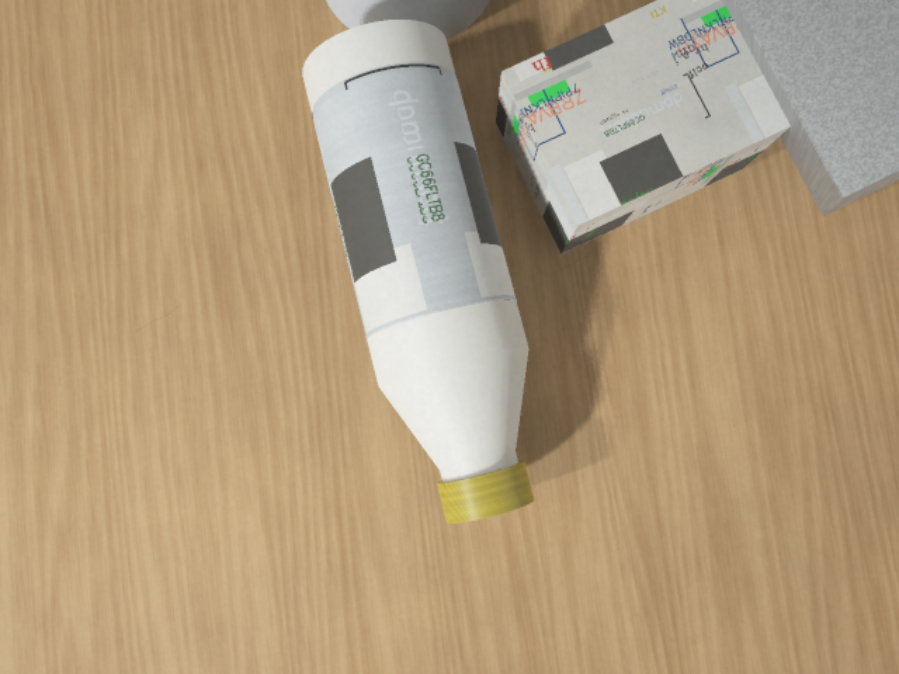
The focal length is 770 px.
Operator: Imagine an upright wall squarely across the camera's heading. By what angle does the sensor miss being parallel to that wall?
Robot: 84 deg
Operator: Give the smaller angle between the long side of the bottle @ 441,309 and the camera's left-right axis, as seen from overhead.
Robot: 76 deg
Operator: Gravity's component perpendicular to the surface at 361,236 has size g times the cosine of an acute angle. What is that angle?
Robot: 45 deg
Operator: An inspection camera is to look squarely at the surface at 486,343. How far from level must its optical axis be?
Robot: 63 deg
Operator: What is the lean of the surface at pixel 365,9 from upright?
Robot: 1 deg
